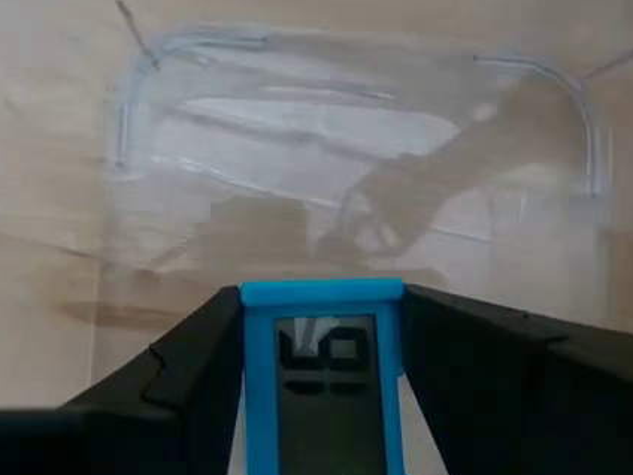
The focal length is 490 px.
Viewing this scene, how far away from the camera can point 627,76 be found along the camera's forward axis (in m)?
0.159

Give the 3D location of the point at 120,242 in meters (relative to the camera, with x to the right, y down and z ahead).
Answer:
(-0.054, 0.001, 0.131)

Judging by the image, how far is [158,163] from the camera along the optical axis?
0.435ft

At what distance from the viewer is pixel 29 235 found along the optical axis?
12.7 centimetres

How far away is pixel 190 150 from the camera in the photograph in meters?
0.134

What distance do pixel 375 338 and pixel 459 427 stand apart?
28mm

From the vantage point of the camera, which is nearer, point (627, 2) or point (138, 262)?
point (138, 262)

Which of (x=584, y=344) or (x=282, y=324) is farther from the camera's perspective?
(x=282, y=324)

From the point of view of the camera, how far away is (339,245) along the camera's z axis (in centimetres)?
14.2

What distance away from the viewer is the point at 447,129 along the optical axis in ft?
0.486

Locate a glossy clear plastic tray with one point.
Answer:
[357,102]

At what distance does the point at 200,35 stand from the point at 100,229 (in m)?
0.062

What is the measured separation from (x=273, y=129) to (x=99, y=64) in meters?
0.052

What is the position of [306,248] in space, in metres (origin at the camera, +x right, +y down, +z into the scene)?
(-0.003, 0.003, 0.140)

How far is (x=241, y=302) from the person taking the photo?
97 millimetres

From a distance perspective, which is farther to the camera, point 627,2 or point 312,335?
point 627,2

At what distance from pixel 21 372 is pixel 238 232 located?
0.230ft

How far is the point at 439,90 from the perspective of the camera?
0.148m
